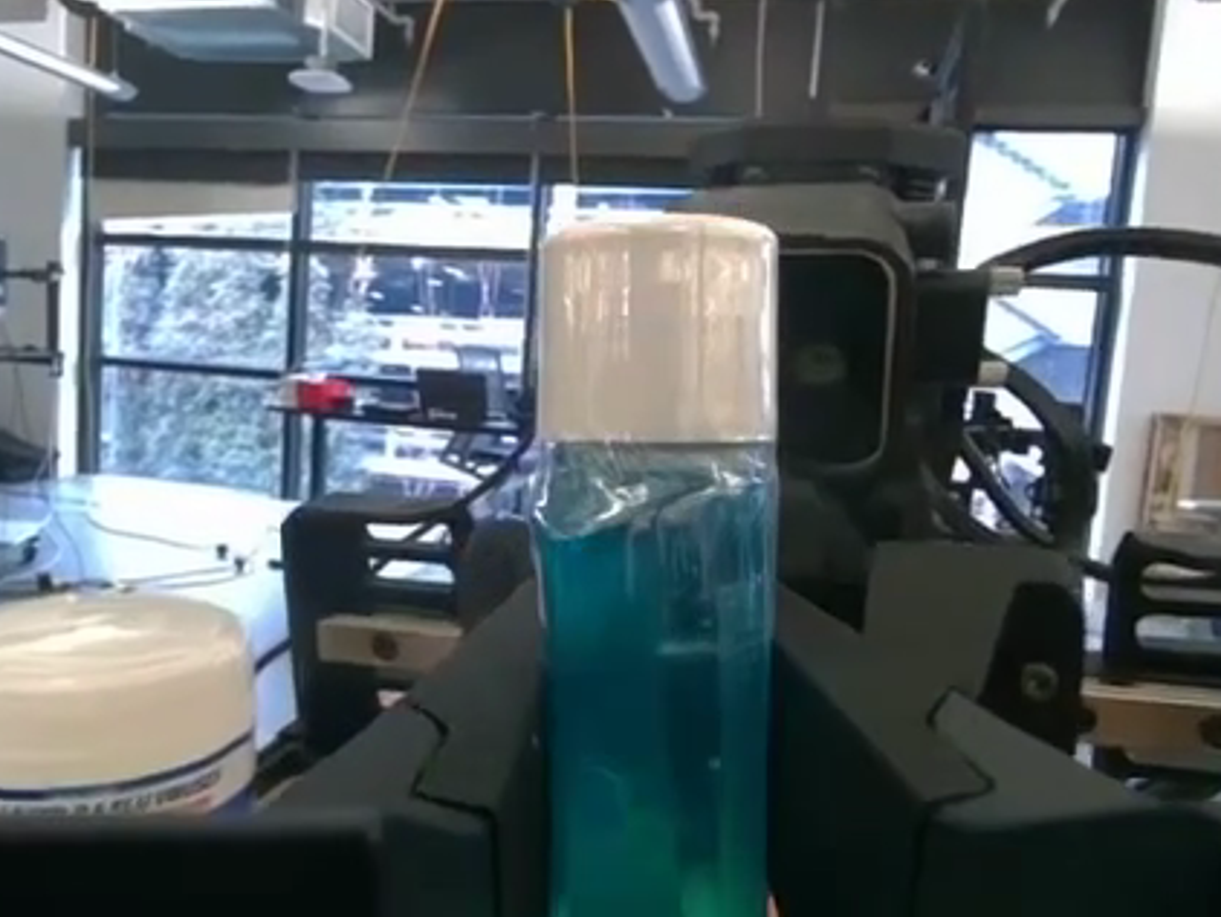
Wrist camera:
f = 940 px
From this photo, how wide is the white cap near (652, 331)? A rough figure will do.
2 cm
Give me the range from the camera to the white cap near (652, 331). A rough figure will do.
9 cm
